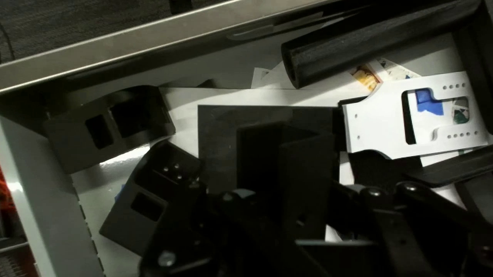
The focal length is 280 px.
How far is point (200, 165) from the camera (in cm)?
26.2
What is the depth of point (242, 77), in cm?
26.0
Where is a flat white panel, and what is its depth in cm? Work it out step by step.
Position in the image: (373, 127)
Edges: (411, 77), (421, 156)
Size in pixels = √((421 - 411)² + (156 - 77)²) = 80 px
Actual size ≈ 7.2 cm
Depth = focal length × actual size / size in pixels = 280 × 7.2 / 80 = 25.2 cm
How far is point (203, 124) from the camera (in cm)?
26.1
